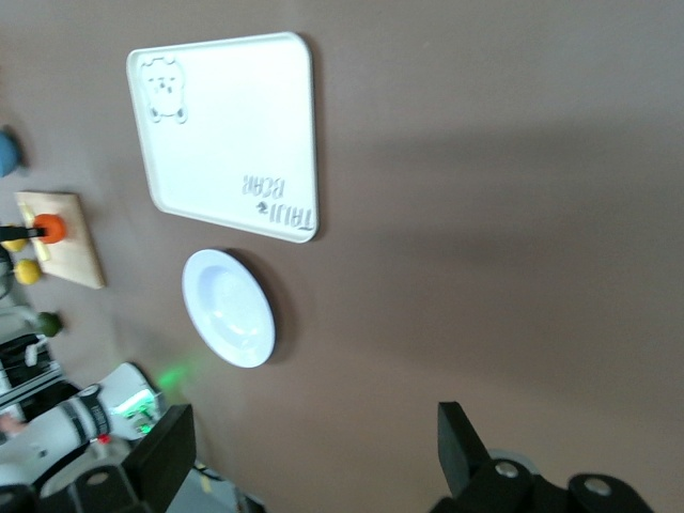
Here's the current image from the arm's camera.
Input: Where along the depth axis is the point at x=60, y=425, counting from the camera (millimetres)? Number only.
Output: 946
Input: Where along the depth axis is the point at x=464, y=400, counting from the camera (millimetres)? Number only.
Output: 528
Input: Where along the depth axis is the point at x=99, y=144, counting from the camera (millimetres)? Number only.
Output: 829
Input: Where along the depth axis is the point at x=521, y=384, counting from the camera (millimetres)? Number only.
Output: 476
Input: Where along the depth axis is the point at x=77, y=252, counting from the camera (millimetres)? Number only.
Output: 1038
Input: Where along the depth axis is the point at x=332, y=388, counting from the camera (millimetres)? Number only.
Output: 668
